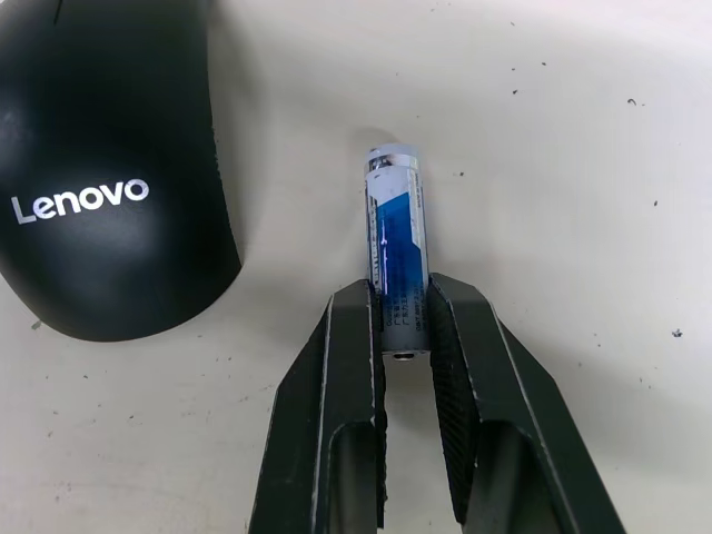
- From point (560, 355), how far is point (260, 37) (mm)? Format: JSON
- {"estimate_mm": 117}
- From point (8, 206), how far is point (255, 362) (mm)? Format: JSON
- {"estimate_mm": 61}
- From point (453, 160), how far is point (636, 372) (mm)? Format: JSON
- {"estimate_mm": 68}
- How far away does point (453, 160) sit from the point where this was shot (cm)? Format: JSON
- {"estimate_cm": 11.2}
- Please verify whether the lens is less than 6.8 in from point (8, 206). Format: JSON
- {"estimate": true}
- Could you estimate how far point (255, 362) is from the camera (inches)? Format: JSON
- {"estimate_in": 3.9}
